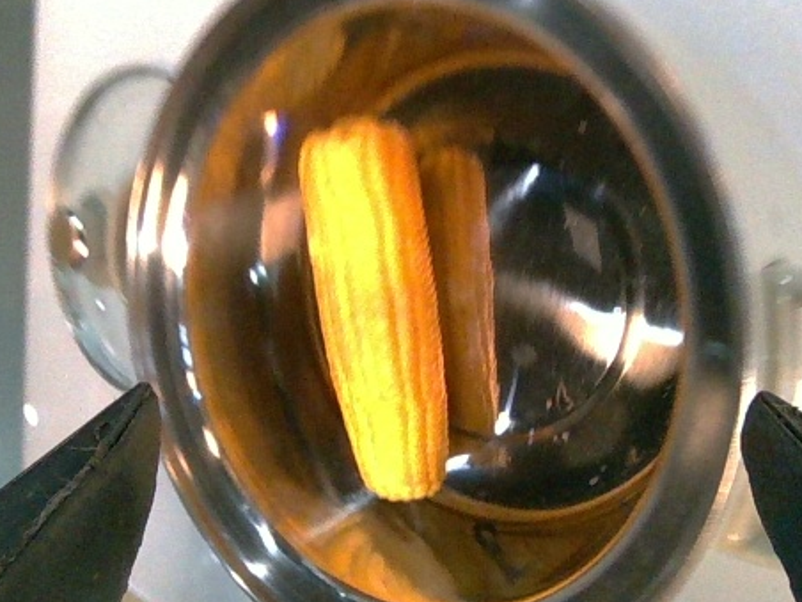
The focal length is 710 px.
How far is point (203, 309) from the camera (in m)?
0.30
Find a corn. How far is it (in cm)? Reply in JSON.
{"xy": [366, 229], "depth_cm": 24.1}
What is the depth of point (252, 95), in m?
0.28
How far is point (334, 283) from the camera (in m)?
0.25
